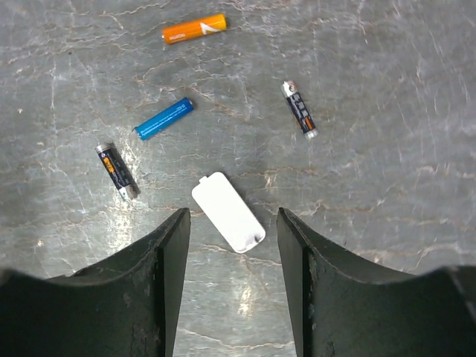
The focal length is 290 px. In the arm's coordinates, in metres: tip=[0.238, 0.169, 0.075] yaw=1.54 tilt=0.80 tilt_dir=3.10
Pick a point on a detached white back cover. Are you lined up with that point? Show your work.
Detached white back cover: pixel (216, 195)
Spot straight below the gripper: (231, 196)
Gap right in the picture ≈ -0.012 m
Gap up in the picture ≈ 0.002 m
Picture right, in the arm's axes = (cos(yaw), sin(yaw)) = (cos(1.54), sin(1.54)) = (0.031, 1.000)
Picture up, in the arm's axes = (-sin(yaw), cos(yaw)) = (-1.000, 0.031)
Move = gap right · picture right + gap up · picture up = -0.012 · (0.031, 1.000) + 0.002 · (-1.000, 0.031) = (-0.002, -0.012) m
Goal = tip + move = (0.238, 0.169) + (-0.002, -0.012) = (0.236, 0.157) m
Length of the move = √((-0.002)² + (-0.012)²) = 0.012 m
Lined up (within 0.02 m)? 0.012 < 0.02, so yes
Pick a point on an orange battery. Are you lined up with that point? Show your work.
Orange battery: pixel (194, 29)
Spot straight below the gripper: (231, 196)
Gap right in the picture ≈ -0.024 m
Gap up in the picture ≈ 0.114 m
Picture right, in the arm's axes = (cos(yaw), sin(yaw)) = (cos(1.54), sin(1.54)) = (0.031, 1.000)
Picture up, in the arm's axes = (-sin(yaw), cos(yaw)) = (-1.000, 0.031)
Move = gap right · picture right + gap up · picture up = -0.024 · (0.031, 1.000) + 0.114 · (-1.000, 0.031) = (-0.115, -0.020) m
Goal = tip + move = (0.238, 0.169) + (-0.115, -0.020) = (0.123, 0.149) m
Length of the move = √((-0.115)² + (-0.020)²) = 0.117 m
Lined up (within 0.02 m)? 0.117 ≥ 0.02, so no
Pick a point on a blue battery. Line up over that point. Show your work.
Blue battery: pixel (167, 117)
Spot straight below the gripper: (231, 196)
Gap right in the picture ≈ -0.043 m
Gap up in the picture ≈ 0.057 m
Picture right, in the arm's axes = (cos(yaw), sin(yaw)) = (cos(1.54), sin(1.54)) = (0.031, 1.000)
Picture up, in the arm's axes = (-sin(yaw), cos(yaw)) = (-1.000, 0.031)
Move = gap right · picture right + gap up · picture up = -0.043 · (0.031, 1.000) + 0.057 · (-1.000, 0.031) = (-0.058, -0.041) m
Goal = tip + move = (0.238, 0.169) + (-0.058, -0.041) = (0.180, 0.128) m
Length of the move = √((-0.058)² + (-0.041)²) = 0.071 m
Lined up before moving (within 0.02 m)? 0.071 ≥ 0.02, so no
